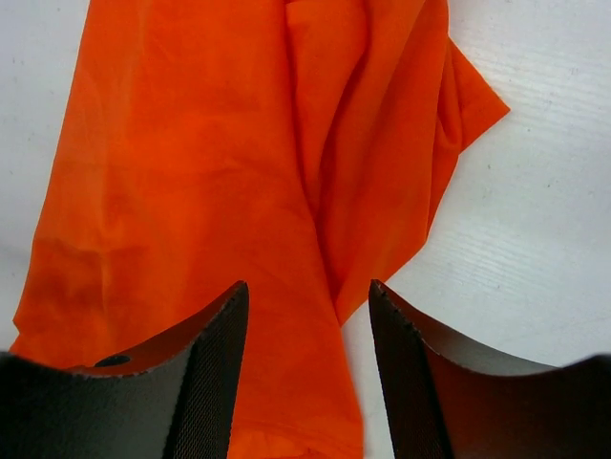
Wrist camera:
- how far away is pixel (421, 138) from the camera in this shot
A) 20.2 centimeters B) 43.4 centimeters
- A)
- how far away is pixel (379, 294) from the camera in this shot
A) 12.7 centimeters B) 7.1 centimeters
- A)
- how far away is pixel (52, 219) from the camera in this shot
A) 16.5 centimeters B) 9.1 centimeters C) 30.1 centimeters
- C)
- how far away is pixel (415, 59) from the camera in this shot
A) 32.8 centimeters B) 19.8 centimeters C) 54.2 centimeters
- B)
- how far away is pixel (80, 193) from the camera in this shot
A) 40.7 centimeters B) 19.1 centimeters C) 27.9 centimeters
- C)
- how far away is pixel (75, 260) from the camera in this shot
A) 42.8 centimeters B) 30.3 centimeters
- B)
